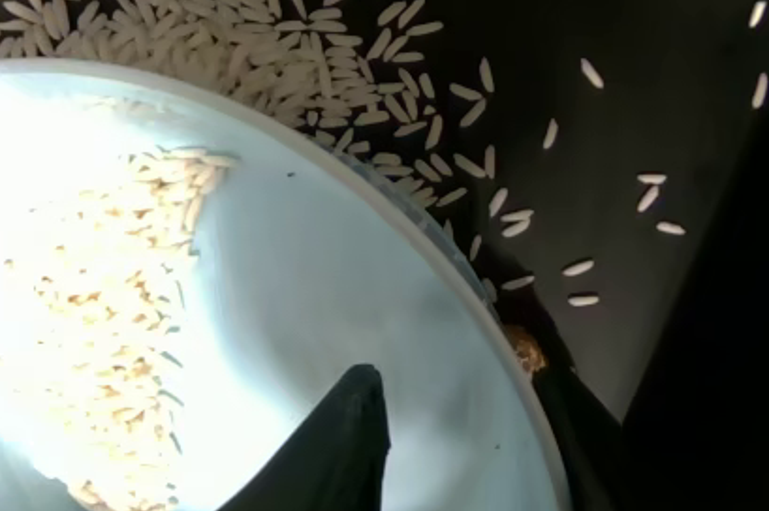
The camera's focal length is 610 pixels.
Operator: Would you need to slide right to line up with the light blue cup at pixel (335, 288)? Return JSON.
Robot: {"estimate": false}
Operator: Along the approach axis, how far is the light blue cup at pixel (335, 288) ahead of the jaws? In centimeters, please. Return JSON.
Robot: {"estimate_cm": 2.2}
